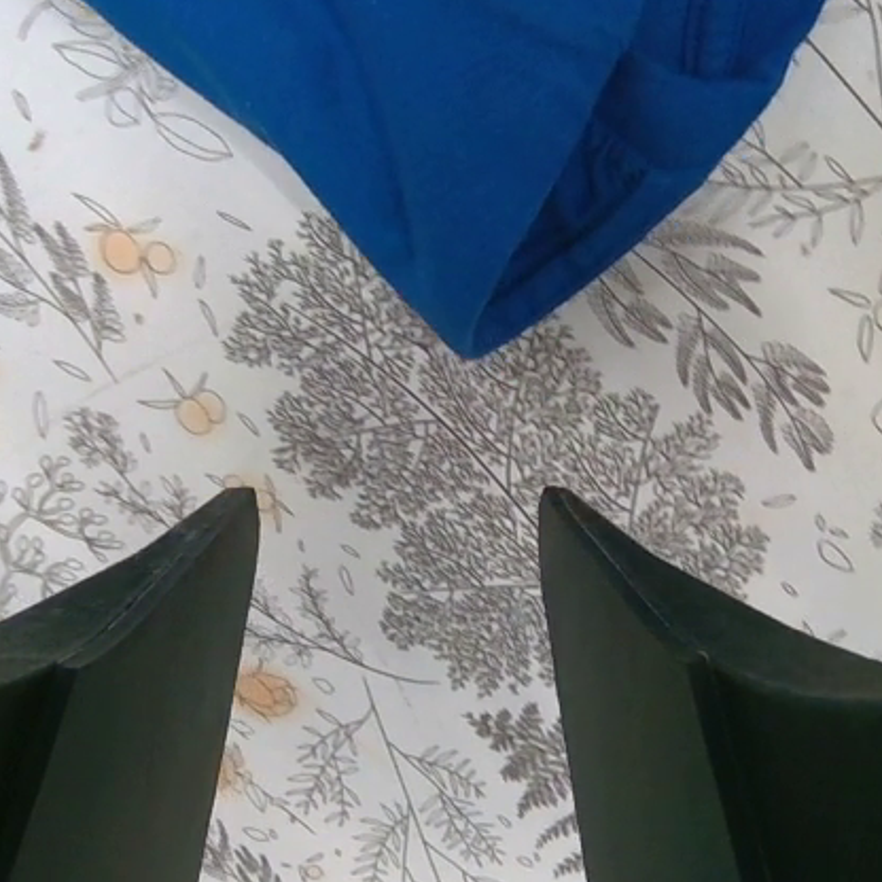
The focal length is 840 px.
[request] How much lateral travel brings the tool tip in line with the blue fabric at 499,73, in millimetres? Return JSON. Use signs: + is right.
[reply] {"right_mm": 21}
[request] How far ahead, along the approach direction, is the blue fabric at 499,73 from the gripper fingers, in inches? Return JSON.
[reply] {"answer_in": 3.2}
